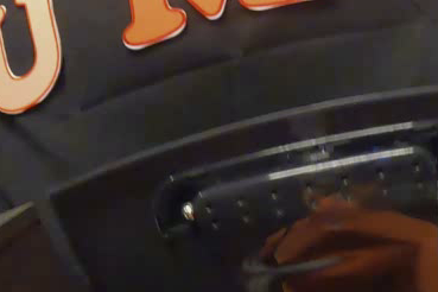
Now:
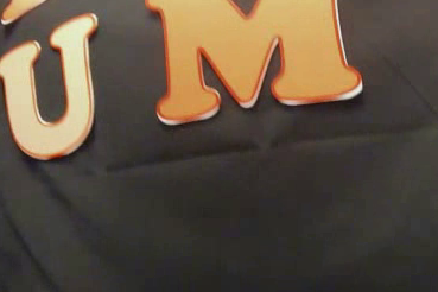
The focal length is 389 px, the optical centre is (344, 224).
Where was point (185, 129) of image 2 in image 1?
[154, 52]
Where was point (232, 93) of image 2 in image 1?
[197, 8]
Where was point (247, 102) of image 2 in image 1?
[214, 14]
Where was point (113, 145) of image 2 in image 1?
[83, 83]
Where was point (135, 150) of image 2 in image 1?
[106, 82]
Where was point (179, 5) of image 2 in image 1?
out of view
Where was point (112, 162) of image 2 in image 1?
[84, 100]
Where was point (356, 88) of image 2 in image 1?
out of view
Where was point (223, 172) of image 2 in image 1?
[197, 90]
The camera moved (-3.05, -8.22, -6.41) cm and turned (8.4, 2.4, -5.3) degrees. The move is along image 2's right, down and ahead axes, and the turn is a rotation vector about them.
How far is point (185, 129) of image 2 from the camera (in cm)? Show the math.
Same point in image 1: (154, 52)
Lens distortion: too large to triangulate
Depth by eye ≈ 61.7 cm
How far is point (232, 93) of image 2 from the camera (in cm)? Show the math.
Same point in image 1: (197, 8)
Lens distortion: too large to triangulate
Depth by eye ≈ 59.8 cm
